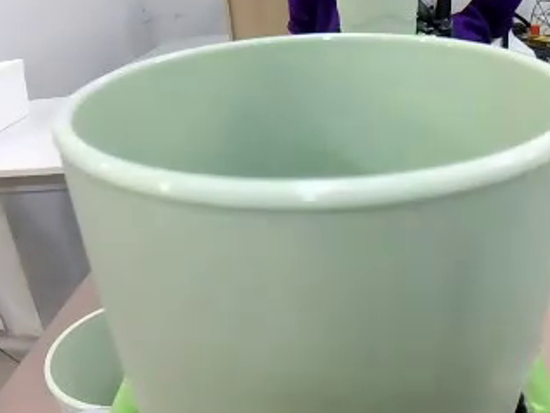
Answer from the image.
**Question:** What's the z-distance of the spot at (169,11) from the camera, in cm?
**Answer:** 343.8

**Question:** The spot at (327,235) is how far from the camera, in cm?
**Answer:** 6.3

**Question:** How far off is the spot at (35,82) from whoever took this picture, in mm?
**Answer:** 2219

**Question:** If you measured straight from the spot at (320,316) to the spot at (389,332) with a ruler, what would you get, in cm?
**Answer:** 0.9

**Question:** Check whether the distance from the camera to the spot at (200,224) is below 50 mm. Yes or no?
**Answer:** no

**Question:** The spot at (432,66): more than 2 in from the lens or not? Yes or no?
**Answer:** yes

